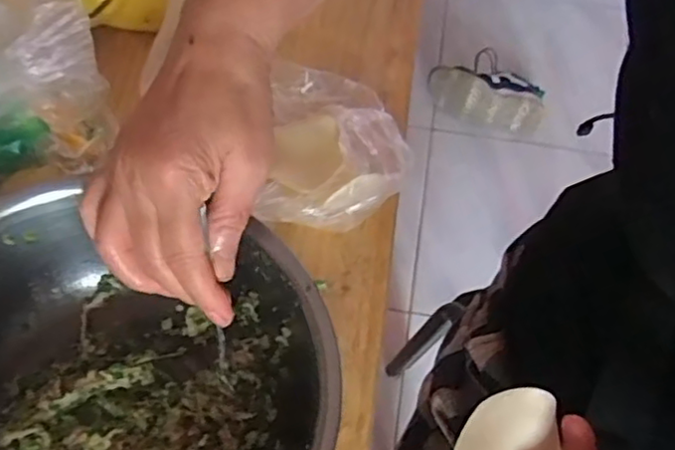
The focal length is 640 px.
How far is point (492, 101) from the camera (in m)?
1.229
